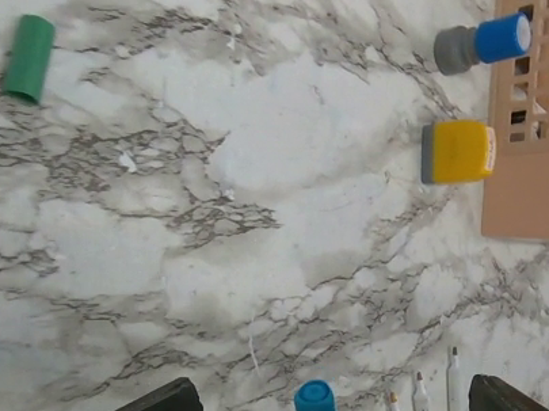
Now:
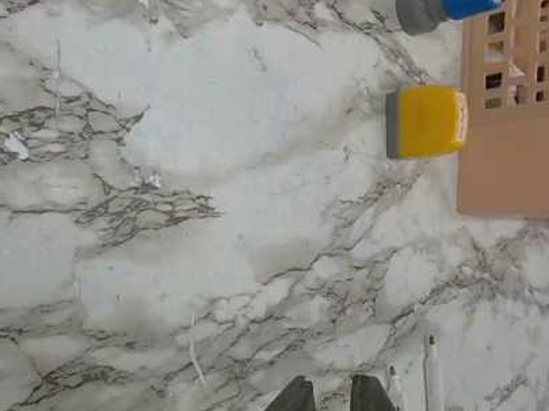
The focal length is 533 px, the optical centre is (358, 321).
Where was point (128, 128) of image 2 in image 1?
[212, 149]
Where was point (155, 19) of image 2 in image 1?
[238, 60]
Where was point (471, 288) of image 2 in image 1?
[491, 305]
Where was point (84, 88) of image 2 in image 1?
[181, 116]
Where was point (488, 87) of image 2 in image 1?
[513, 122]
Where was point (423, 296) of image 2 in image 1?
[449, 310]
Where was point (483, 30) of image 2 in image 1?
[509, 72]
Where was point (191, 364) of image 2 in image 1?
[249, 355]
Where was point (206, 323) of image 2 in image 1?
[264, 320]
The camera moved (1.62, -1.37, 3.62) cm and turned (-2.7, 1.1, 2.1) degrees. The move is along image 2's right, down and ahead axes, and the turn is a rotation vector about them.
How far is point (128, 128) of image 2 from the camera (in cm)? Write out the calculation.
Same point in image 1: (212, 149)
Lens distortion: small
Without the rotation = (212, 149) rotated by (2.7, -1.1, -2.1) degrees = (192, 126)
Disparity in x = 192 - 128 = 64 px
Pixels from centre = 192 - 358 = -166 px
Depth = (focal length * move right - pixels from centre * move ahead) / disparity = (533 * 1.62 - (-166) * 3.62) / 64 = (863.46 - (-600.92)) / 64 = 1464.38 / 64 = 22.9 cm
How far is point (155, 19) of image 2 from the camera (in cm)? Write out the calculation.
Same point in image 1: (238, 60)
Lens distortion: small
Without the rotation = (238, 60) rotated by (2.7, -1.1, -2.1) degrees = (214, 32)
Disparity in x = 214 - 155 = 59 px
Pixels from centre = 214 - 358 = -144 px
Depth = (focal length * move right - pixels from centre * move ahead) / disparity = (533 * 1.62 - (-144) * 3.62) / 59 = (863.46 - (-521.28)) / 59 = 1384.74 / 59 = 23.5 cm
